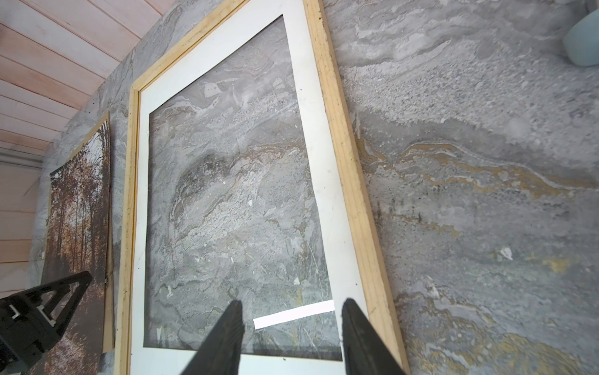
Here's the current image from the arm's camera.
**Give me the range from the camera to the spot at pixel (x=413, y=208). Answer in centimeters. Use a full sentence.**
From the viewpoint of this photo, the spot at pixel (x=413, y=208) is 16.3 cm away.

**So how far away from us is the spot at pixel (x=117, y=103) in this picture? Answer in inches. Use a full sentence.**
In camera coordinates, the spot at pixel (x=117, y=103) has a depth of 17.0 in.

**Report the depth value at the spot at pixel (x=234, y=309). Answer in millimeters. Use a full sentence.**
Relative to the camera, the spot at pixel (x=234, y=309) sits at a depth of 86 mm.

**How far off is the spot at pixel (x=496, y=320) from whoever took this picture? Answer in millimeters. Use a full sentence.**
The spot at pixel (x=496, y=320) is at a depth of 135 mm.

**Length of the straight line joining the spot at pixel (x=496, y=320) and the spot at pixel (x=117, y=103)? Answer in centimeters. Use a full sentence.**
The vector from the spot at pixel (x=496, y=320) to the spot at pixel (x=117, y=103) has a length of 60.1 cm.

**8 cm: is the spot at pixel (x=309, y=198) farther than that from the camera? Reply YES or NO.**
YES

